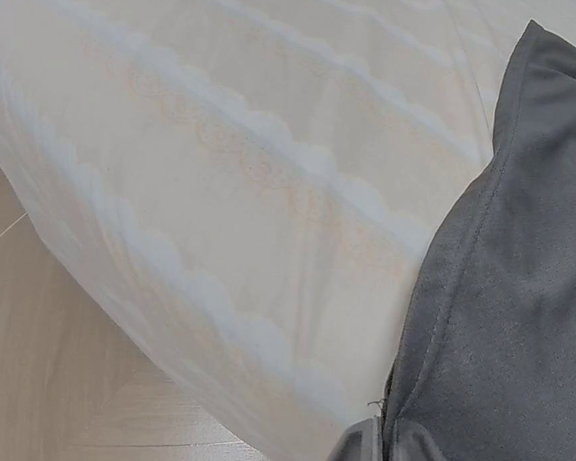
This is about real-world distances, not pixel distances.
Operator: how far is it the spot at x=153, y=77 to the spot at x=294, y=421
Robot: 18.5 cm
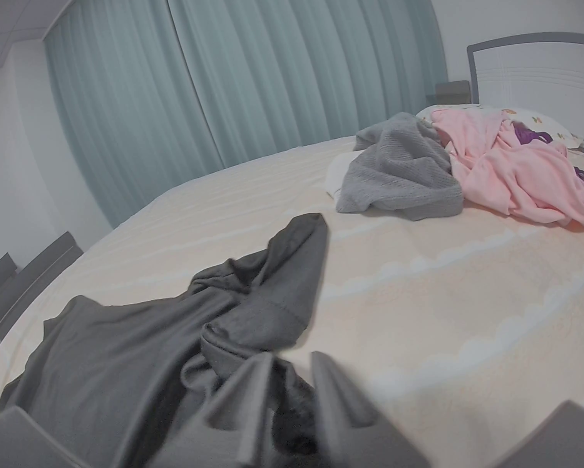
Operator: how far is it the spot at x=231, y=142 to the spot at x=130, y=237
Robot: 107.7 cm
